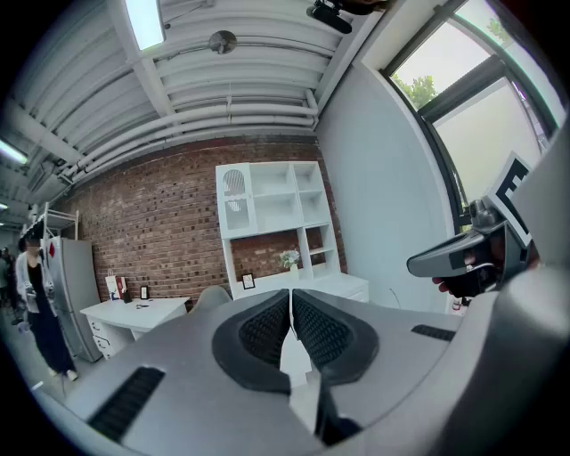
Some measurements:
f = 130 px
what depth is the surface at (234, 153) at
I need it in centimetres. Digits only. 141.9
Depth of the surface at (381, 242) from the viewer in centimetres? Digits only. 107.6
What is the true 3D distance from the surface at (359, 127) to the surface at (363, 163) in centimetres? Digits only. 37.1
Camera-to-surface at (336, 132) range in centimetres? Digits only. 137.3
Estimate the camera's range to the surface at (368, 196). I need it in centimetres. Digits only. 115.9
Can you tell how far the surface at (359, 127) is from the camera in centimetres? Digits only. 105.7
